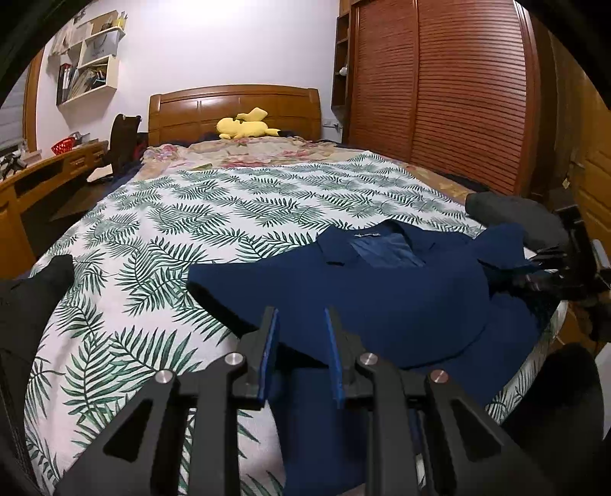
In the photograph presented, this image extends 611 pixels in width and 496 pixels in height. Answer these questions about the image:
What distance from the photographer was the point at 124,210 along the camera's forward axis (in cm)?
49.5

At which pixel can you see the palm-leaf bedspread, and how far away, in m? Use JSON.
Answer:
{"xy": [199, 214], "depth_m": 0.480}

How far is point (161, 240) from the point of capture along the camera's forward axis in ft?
1.17

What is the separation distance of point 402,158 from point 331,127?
3.660 ft

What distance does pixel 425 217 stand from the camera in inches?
21.18

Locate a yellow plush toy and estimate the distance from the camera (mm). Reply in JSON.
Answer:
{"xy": [244, 124], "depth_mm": 1521}

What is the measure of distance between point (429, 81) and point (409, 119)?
28.0cm

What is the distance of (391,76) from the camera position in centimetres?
109.0

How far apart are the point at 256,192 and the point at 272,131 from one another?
1.20m

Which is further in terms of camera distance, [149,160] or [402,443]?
[149,160]

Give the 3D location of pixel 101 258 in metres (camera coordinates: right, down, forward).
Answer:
(-0.354, 0.008, 0.299)

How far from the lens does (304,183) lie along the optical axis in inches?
28.19

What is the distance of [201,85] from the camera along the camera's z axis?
142.7cm

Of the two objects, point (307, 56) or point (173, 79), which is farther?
point (307, 56)

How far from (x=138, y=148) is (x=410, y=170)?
1.66 meters

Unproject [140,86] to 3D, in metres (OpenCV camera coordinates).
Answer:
(-1.339, -1.380, 1.194)

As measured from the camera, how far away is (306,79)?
5.615ft

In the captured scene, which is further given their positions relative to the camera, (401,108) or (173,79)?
(173,79)

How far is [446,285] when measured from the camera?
7.38 inches
